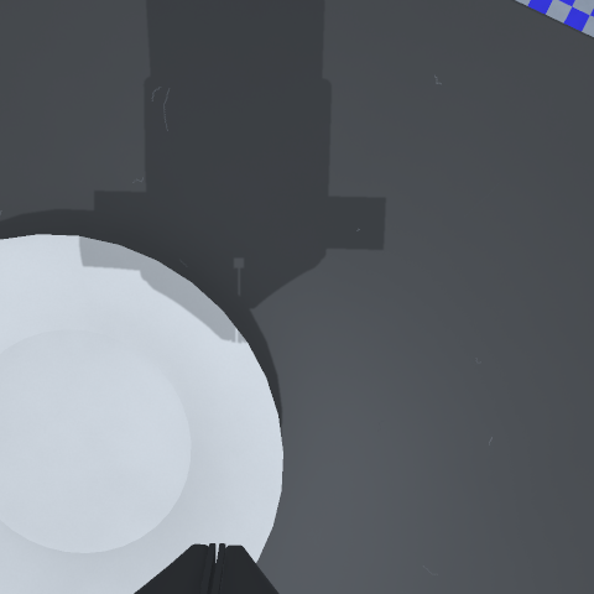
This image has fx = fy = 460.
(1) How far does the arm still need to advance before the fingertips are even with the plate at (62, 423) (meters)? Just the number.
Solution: 0.075
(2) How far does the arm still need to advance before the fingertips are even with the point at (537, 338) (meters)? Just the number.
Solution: 0.076
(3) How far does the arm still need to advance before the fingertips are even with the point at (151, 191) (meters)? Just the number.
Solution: 0.081
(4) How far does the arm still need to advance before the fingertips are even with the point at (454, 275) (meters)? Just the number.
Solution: 0.078
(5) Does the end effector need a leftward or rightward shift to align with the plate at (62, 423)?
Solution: left
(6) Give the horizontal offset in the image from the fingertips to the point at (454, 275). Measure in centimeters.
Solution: right 7.7
